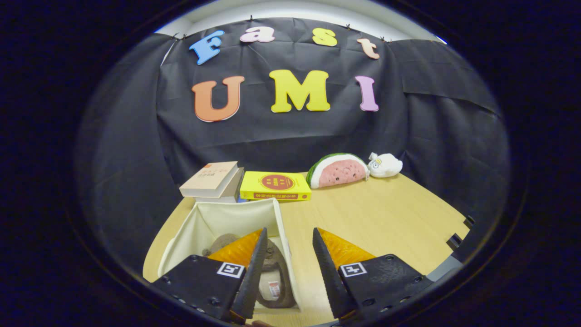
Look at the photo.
If I'm looking through this camera, how far away is the open storage box near x=227, y=215? Give it in cm. Round it. Don't use digits. Twenty-eight centimetres
Say which is more distant from the camera: the surface at x=248, y=99 or the yellow book near x=275, y=186. The surface at x=248, y=99
Does the camera see the surface at x=310, y=175 at a greater distance than the surface at x=371, y=142? (yes/no) No
Tell me the distance from the viewpoint to the surface at x=231, y=98. Give it in cm. Round it. Don't use digits. Seventy-two centimetres
From the camera's viewpoint, is the surface at x=246, y=157 closer in than the surface at x=301, y=179? (yes/no) No
